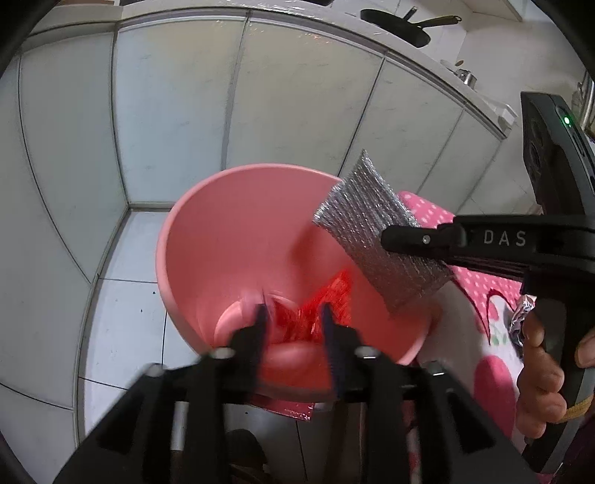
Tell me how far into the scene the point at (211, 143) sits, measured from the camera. That's 23.8 inches.
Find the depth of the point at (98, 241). It's roughly 19.9 inches from the lens.
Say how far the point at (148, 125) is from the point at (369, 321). Roughly 29.0 inches.
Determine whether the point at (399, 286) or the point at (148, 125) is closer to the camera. The point at (399, 286) is nearer.
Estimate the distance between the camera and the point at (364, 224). The depth is 6.8 inches.
